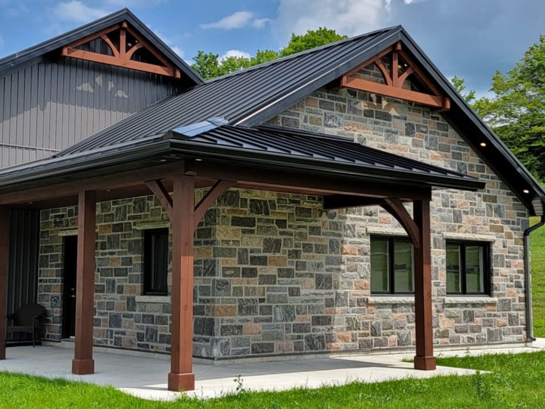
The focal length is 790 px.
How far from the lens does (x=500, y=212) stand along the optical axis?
16.0m

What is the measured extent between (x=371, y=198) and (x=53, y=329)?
22.9ft

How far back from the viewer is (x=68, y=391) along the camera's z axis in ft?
27.8

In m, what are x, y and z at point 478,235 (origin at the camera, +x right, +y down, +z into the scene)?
(4.04, 0.61, 15.54)

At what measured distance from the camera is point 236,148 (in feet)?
29.8

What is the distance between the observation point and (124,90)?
55.5 ft

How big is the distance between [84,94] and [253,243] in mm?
6141

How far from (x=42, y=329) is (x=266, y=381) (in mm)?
7140

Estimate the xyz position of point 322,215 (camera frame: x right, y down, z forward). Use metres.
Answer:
(0.84, 0.19, 13.25)

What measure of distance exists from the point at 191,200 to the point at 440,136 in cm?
750

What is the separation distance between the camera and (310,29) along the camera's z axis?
37.7 m

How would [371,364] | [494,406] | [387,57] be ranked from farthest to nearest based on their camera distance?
[387,57], [371,364], [494,406]

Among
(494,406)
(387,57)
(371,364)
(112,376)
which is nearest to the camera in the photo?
(494,406)

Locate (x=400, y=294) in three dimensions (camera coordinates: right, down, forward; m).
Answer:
(2.33, 1.64, 14.36)

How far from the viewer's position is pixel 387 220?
1429 cm

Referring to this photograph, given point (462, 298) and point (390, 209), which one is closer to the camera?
point (390, 209)

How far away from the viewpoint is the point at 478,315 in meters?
15.3

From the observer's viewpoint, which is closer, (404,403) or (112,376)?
(404,403)

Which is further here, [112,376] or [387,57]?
[387,57]

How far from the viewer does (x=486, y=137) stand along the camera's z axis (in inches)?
603

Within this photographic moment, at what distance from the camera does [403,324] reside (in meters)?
14.2

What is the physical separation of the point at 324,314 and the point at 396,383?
11.5 ft

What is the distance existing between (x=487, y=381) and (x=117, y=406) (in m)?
4.34
